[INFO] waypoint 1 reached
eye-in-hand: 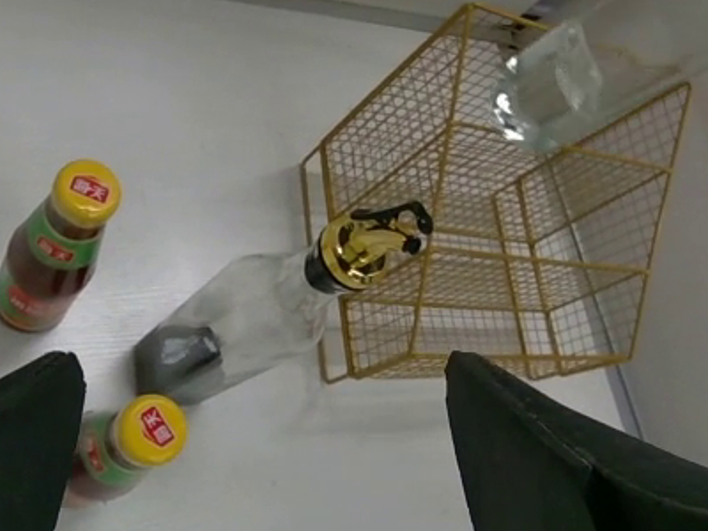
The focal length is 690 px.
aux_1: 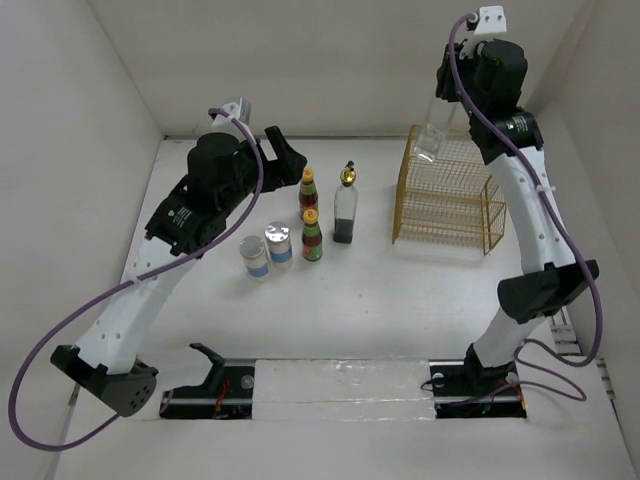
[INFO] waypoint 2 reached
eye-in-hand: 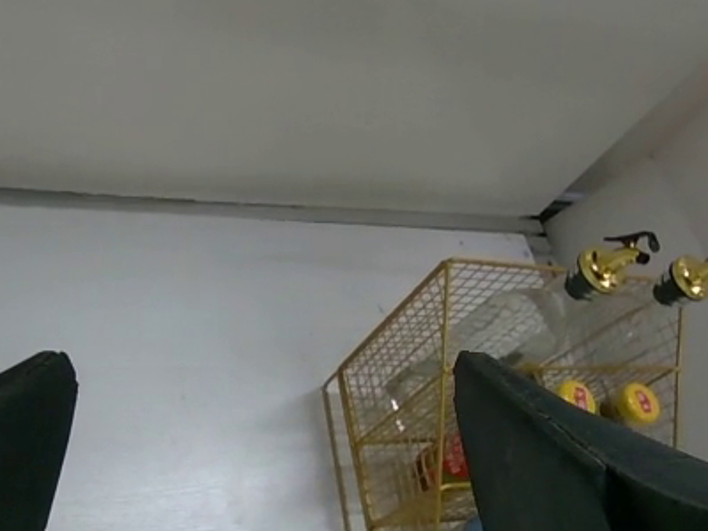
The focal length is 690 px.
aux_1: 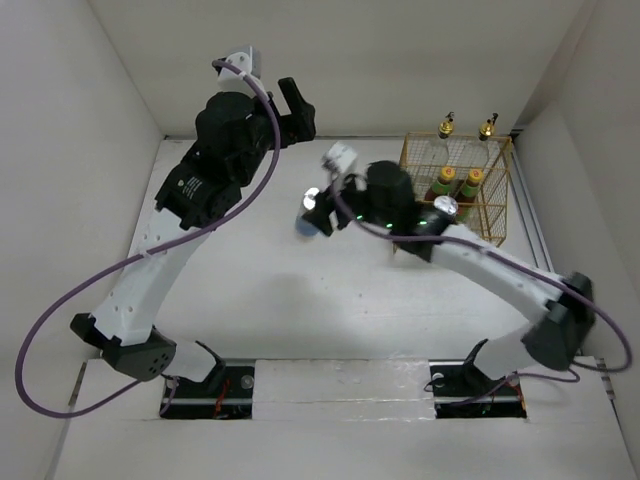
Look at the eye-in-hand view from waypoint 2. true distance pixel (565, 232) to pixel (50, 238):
70.2 cm
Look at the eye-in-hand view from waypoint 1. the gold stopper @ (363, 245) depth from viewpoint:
31.8 cm
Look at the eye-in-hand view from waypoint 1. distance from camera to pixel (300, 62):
70.6 cm
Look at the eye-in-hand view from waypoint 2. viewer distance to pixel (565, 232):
102.2 cm
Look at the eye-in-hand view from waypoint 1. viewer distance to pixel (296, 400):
57.3 cm
